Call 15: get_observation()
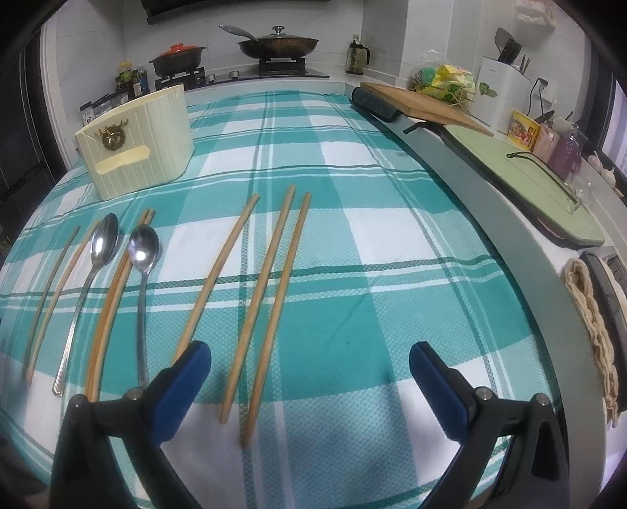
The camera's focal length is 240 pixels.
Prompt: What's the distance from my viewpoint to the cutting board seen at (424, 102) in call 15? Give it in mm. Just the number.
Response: 379

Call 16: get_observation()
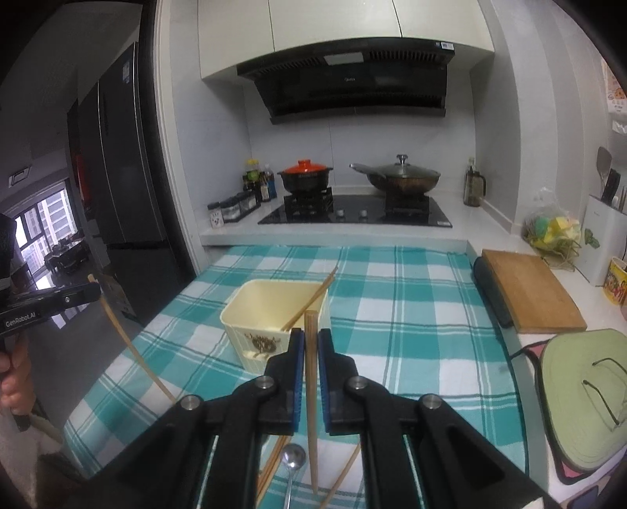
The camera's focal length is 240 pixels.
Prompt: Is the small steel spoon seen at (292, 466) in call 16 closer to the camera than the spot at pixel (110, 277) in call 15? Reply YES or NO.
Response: NO

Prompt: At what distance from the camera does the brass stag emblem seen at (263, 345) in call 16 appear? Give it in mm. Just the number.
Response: 343

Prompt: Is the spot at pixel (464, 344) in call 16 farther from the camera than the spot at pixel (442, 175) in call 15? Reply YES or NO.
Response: YES

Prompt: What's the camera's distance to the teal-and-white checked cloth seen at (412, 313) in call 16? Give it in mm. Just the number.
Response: 488

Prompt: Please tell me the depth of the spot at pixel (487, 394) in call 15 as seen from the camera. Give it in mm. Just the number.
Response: 60

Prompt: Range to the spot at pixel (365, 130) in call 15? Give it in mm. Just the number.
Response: 418

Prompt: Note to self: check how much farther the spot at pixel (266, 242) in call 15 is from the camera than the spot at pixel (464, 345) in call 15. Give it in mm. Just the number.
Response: 60

